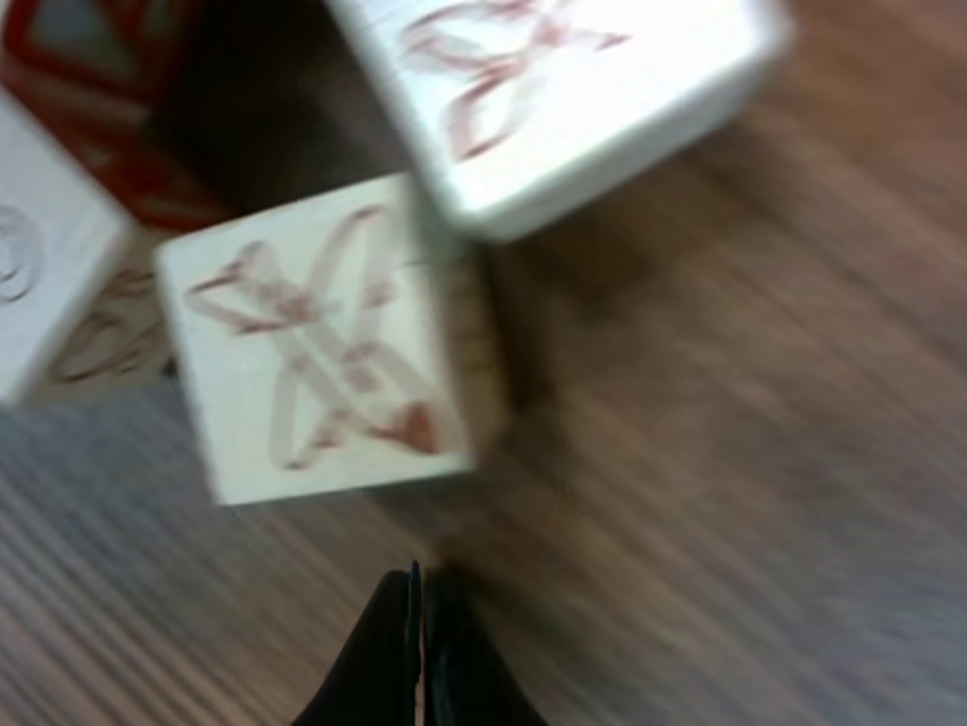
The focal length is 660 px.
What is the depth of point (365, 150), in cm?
9.3
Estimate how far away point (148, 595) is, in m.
0.114
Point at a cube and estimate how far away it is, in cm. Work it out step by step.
Location: (327, 301)
Edge pixels: (301, 202), (369, 484)
Span in the image = sqrt((369 - 301)^2 + (484 - 202)^2) = 290 px
Real span ≈ 2.9 cm
Distance = focal length * real span / span in the image = 660 * 2.9 / 290 = 6.6 cm
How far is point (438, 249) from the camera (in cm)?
6.9
